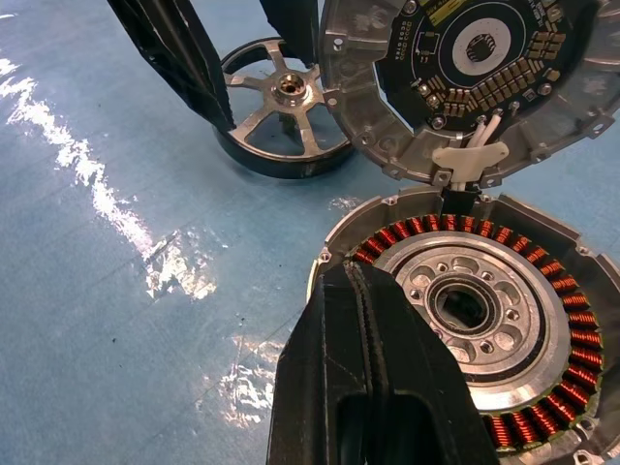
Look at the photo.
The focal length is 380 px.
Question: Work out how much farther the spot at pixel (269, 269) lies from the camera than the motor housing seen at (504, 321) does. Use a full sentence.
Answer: From the viewpoint, the spot at pixel (269, 269) is farther than the motor housing seen at (504, 321) by approximately 55 millimeters.

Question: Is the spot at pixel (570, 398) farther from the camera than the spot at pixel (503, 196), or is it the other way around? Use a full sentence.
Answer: From the camera's viewpoint, the farther of the spot at pixel (570, 398) and the spot at pixel (503, 196) is the spot at pixel (503, 196).

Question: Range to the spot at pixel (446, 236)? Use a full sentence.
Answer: The spot at pixel (446, 236) has a depth from the camera of 138 millimeters.

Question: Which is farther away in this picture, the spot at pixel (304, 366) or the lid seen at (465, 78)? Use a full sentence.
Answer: Comparing how far the spot at pixel (304, 366) and the lid seen at (465, 78) are from the camera, the farther is the lid seen at (465, 78).

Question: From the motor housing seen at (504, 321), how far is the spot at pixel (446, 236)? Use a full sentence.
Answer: Taking depth into account, the motor housing seen at (504, 321) and the spot at pixel (446, 236) are 35 millimeters apart.

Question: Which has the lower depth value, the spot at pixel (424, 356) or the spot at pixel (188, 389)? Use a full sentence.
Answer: The nearer to the camera, of the spot at pixel (424, 356) and the spot at pixel (188, 389), is the spot at pixel (424, 356).

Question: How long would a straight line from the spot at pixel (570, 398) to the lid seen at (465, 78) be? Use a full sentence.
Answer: The real-world distance between the spot at pixel (570, 398) and the lid seen at (465, 78) is approximately 98 millimeters.

